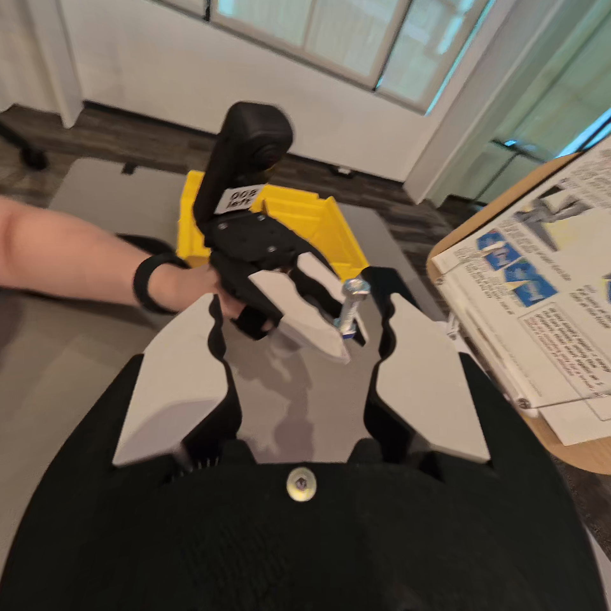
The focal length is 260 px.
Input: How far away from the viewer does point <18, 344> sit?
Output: 0.294 meters.
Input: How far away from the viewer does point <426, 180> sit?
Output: 3.059 meters.
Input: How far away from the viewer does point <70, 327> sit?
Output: 0.322 meters.
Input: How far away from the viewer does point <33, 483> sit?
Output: 0.231 meters.
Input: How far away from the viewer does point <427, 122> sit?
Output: 2.820 meters.
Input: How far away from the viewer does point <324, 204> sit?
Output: 0.555 meters.
